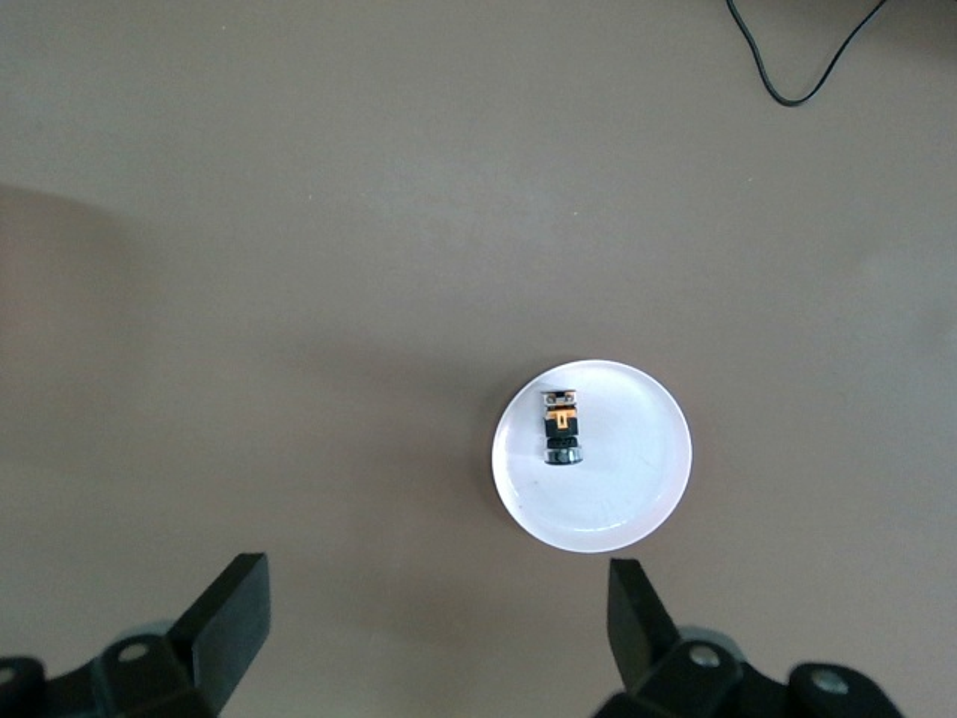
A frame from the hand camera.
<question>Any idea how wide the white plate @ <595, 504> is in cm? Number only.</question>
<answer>18.5</answer>
